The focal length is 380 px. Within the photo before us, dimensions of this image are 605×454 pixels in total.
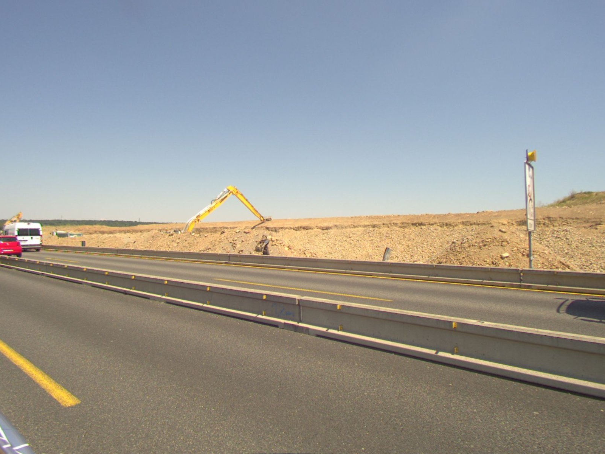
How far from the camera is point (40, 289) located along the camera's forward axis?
9948 mm

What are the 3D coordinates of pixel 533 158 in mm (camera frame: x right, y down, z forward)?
(6945, -1996, 11599)

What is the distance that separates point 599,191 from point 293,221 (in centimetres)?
4328

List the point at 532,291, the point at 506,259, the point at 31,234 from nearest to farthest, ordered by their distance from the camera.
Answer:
the point at 532,291 → the point at 506,259 → the point at 31,234

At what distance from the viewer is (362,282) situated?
11106 mm

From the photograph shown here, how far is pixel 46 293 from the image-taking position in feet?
30.7

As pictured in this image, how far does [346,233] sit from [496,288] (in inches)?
1443

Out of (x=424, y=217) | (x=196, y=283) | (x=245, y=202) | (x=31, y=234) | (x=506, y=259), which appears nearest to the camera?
(x=196, y=283)

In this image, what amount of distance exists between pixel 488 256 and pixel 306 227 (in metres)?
36.6

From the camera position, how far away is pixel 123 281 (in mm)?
9308

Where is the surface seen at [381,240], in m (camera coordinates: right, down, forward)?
(8.73, 1.44, 42.33)

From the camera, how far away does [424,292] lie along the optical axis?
924cm

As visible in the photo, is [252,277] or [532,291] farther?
[252,277]

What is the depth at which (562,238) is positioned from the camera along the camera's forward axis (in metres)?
31.8

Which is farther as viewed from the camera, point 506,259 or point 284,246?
point 284,246

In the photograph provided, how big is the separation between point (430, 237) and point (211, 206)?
28014 mm

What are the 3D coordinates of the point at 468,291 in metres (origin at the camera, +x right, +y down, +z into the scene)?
(4.10, 1.54, 9.50)

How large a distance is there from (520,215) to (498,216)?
182 cm

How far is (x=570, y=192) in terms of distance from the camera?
5664 cm

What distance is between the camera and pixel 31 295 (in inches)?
359

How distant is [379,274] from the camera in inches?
496

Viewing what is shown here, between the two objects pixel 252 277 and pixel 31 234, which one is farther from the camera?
pixel 31 234

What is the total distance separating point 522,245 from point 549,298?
28.5 feet
